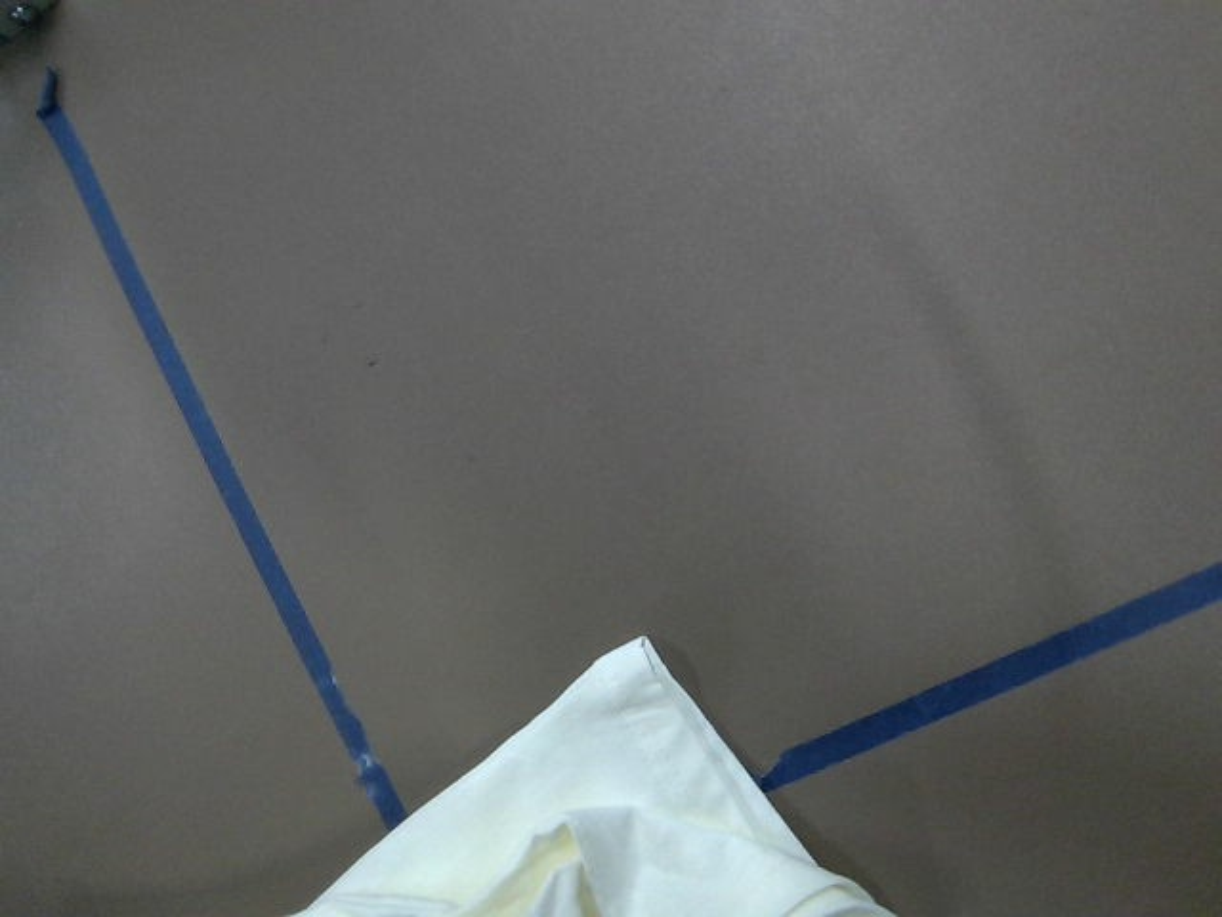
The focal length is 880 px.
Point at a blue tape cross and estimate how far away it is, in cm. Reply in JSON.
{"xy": [371, 774], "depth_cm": 31.8}
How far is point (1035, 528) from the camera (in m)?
0.261
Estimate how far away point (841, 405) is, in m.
0.274
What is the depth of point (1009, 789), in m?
0.264
